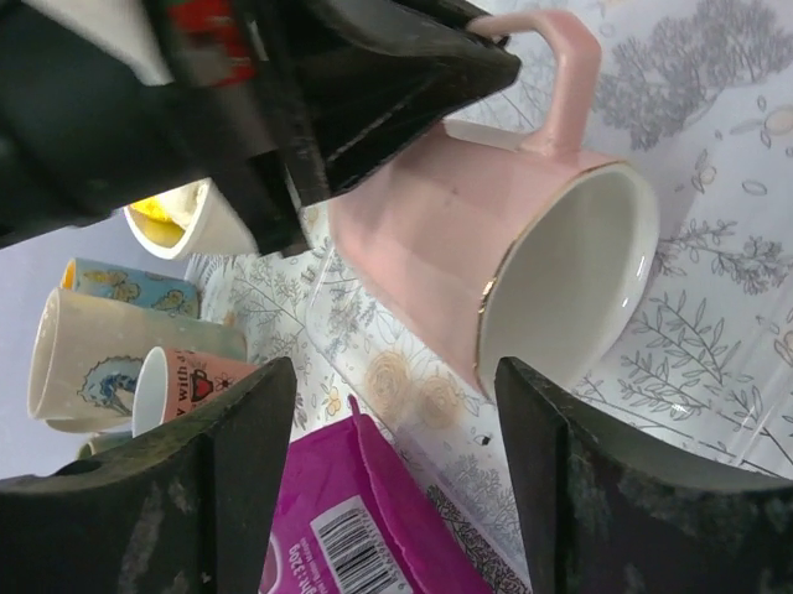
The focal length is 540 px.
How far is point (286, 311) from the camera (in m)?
0.401
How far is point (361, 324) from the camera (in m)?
0.328
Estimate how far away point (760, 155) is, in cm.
17.6
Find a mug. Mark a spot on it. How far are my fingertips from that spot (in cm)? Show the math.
Where the fingertips would meet: at (394, 369), depth ≈ 14.9 cm
Mug: at (496, 232), depth ≈ 14.4 cm
Ahead = object depth - fingertip depth = 14.4 - 14.9 = -0.5 cm
Right of the fingertips ≈ 2.7 cm
Down from the fingertips ≈ -3.7 cm
Distance = √(ahead² + right² + down²) = √((-0.5)² + 2.7² + (-3.7)²) = 4.6 cm
